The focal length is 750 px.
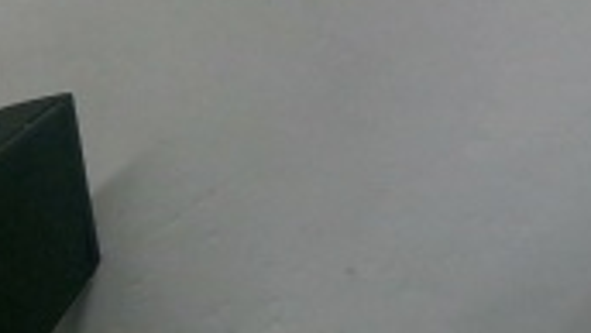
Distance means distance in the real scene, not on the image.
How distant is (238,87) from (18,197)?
0.039 m

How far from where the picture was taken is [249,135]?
106 mm

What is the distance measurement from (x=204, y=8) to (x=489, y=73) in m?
0.044

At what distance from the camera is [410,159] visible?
3.99 inches

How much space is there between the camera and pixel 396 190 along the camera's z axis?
0.328 ft

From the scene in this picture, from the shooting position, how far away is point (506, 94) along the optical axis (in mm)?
103

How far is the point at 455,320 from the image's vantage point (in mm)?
92

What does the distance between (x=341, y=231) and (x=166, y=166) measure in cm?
2.6

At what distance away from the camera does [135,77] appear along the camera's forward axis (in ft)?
0.366

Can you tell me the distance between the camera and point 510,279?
0.306 ft

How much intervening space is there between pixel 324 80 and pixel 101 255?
38 millimetres

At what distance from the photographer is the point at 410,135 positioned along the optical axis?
0.103 meters

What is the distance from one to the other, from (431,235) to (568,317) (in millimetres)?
20

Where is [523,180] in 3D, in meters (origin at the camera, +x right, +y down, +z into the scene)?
(0.031, 0.002, 0.098)

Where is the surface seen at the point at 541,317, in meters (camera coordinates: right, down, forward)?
(0.031, 0.019, 0.091)

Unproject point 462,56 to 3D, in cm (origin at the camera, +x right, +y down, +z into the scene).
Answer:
(2.4, -1.6, 10.7)

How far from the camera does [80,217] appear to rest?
0.296 feet

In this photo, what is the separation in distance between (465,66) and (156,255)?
0.050 metres
